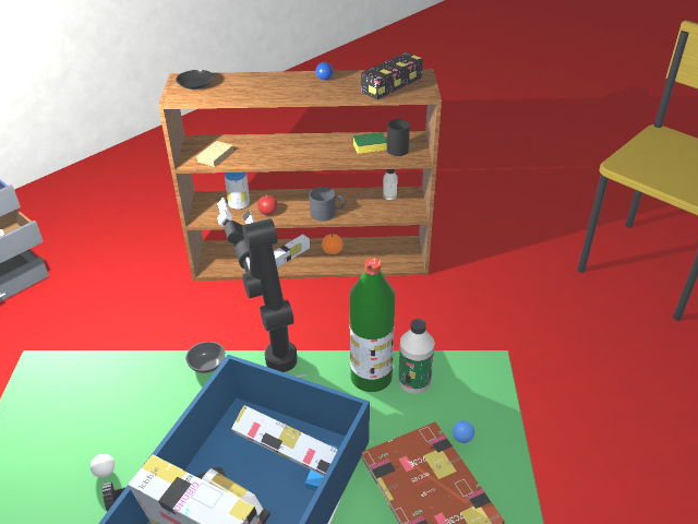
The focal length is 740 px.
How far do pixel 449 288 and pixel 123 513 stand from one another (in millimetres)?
1692

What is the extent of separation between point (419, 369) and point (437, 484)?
9.19 inches

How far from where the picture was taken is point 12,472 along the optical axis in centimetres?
138.9

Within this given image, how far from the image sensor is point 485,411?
1481mm

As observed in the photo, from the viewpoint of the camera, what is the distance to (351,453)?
132.8cm

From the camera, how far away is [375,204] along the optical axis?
268.9 cm

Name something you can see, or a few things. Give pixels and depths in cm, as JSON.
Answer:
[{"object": "bowl", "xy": [205, 357], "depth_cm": 159.8}, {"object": "box", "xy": [284, 440], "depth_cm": 133.3}, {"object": "ball", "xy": [101, 465], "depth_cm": 135.1}]

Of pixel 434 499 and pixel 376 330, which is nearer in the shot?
pixel 434 499

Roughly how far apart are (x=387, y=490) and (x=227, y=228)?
2.089 ft

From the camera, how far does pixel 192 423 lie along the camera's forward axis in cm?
136.2

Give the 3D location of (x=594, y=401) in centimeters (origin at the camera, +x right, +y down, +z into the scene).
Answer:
(77.1, 43.6, 229.5)

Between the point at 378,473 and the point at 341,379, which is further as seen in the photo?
the point at 341,379

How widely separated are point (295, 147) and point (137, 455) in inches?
54.44

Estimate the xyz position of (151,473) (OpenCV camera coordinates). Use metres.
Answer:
(-0.316, 0.337, 1.185)

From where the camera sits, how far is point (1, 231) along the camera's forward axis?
263.0cm

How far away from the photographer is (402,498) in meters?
1.312

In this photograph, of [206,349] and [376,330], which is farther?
[206,349]

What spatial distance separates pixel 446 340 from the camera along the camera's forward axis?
2.507 meters
